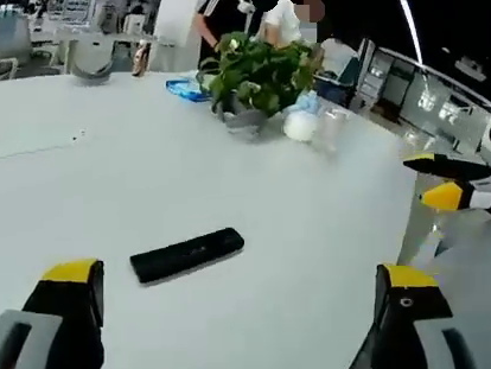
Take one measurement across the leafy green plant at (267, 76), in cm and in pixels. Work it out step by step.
Physical size: about 37.2 cm
Edge pixels: (201, 66), (311, 84)
Size in pixels = sqrt((311 - 201)^2 + (84 - 66)^2) = 111 px
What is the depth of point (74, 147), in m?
0.415
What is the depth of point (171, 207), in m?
0.362
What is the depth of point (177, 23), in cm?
312.1
